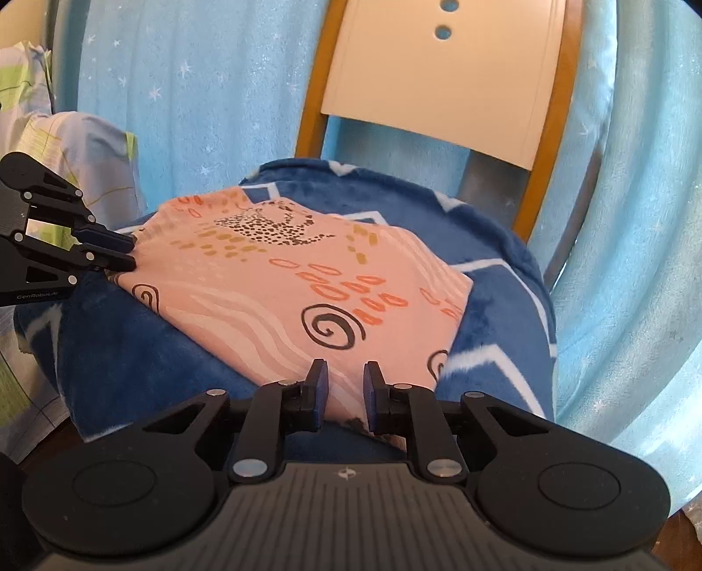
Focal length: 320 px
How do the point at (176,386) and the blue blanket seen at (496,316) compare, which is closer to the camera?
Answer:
The point at (176,386) sits closer.
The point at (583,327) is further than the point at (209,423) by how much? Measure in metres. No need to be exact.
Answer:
Just about 0.34 m.
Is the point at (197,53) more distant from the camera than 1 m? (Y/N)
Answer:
N.
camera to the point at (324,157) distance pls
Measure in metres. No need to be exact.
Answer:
Depth: 0.55 m.
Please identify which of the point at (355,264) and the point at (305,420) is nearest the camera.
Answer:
The point at (305,420) is closer.
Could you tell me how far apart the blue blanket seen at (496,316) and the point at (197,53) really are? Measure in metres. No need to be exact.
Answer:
approx 0.63 m
